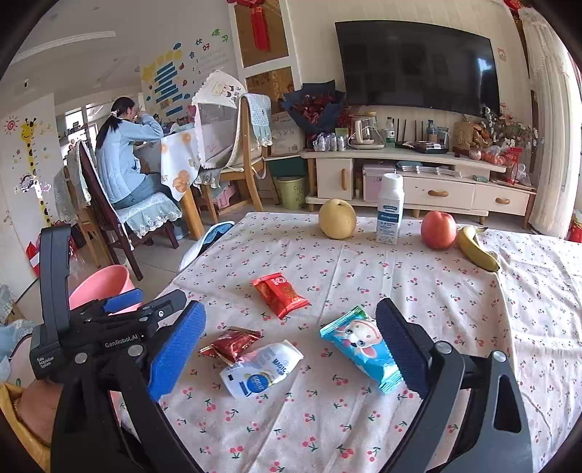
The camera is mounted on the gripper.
Prompt: depth from camera for the blue wrapper at pixel x=364, y=349
1) 21.9 cm
2) 43.9 cm
3) 5.4 cm
4) 10.9 cm
Response: 1

Prompt: How far away does the pear at pixel x=337, y=218 sit from the point where this was shot?
1) 78.6 cm
2) 43.0 cm
Response: 2

Prompt: Which is further off, the white pouch at pixel x=259, y=367 or the red snack packet at pixel x=280, y=293?
1) the white pouch
2) the red snack packet
Response: 2

